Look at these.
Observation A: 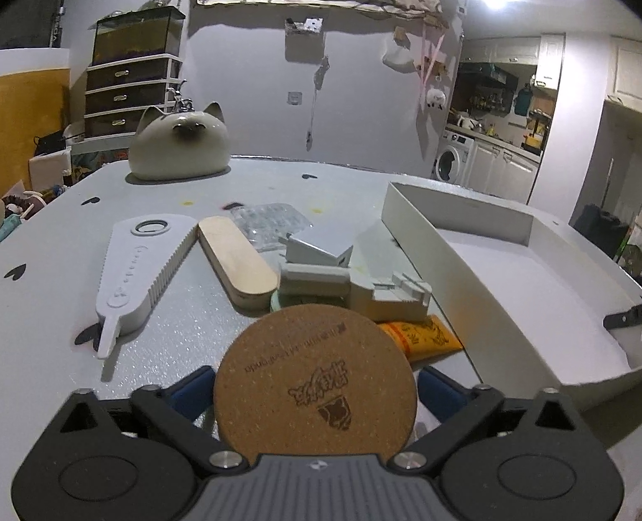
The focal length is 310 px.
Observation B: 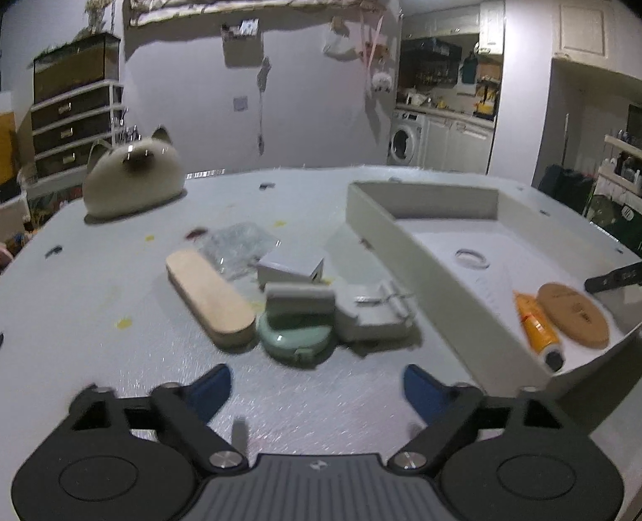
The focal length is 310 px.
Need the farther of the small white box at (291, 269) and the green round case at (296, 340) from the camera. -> the small white box
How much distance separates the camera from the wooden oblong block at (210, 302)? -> 22.5cm
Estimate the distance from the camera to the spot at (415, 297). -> 26.2cm
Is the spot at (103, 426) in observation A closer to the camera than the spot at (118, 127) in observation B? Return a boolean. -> true
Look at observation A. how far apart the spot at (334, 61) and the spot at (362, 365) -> 131.1cm
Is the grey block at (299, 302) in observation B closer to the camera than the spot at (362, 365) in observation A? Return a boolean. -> false
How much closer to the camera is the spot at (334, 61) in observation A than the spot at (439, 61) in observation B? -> 173.9cm
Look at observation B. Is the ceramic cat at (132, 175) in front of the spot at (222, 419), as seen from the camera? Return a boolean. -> false
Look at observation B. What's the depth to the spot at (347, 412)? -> 16.6cm
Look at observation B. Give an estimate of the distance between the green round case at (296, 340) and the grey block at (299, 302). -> 2.5cm
